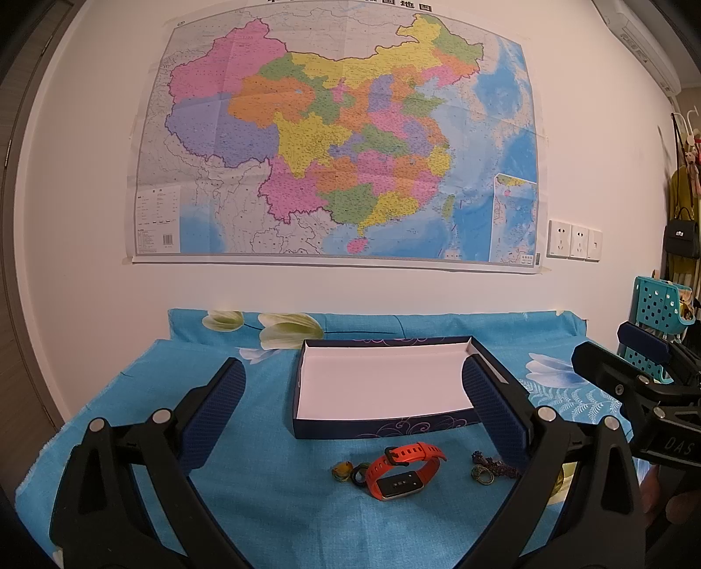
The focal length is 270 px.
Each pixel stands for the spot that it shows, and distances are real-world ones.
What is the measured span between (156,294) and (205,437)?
555mm

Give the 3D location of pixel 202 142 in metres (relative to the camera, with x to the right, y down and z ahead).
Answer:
(-0.293, -0.272, 0.415)

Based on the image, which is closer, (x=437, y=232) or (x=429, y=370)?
(x=429, y=370)

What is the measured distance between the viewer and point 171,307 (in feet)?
1.58

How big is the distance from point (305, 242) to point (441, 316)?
0.985ft

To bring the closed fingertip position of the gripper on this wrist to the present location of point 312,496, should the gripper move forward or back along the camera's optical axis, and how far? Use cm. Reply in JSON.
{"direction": "forward", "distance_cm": 4.8}

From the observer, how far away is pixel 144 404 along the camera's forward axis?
240 millimetres

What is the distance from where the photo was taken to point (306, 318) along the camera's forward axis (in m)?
0.49

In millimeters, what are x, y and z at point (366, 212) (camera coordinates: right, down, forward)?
(24, -125, 469)

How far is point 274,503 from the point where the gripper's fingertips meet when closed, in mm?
172

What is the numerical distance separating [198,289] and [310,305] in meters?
0.23

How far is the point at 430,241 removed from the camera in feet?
1.61

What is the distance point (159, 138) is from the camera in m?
0.40

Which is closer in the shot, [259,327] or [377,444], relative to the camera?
[377,444]

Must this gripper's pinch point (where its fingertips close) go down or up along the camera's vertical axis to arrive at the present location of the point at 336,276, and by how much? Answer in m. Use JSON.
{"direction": "up", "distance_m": 0.046}

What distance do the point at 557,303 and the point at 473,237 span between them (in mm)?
326

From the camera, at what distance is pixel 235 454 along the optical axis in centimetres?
21.4

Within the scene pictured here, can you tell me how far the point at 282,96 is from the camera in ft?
1.33

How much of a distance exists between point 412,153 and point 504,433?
47.8 cm

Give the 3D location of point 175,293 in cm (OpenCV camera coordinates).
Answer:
(-37.1, 2.3, 47.7)

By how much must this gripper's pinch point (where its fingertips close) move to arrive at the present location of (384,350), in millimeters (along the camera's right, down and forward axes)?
(52, 77, 302)

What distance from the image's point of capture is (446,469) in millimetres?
209

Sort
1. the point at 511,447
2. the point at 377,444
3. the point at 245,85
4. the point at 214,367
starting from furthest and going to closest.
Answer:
the point at 245,85 > the point at 214,367 > the point at 377,444 > the point at 511,447

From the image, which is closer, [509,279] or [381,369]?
[381,369]

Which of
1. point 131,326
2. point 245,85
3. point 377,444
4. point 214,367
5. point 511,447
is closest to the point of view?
point 511,447

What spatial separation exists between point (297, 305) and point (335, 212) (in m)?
0.18

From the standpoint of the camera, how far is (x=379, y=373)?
38.3 centimetres
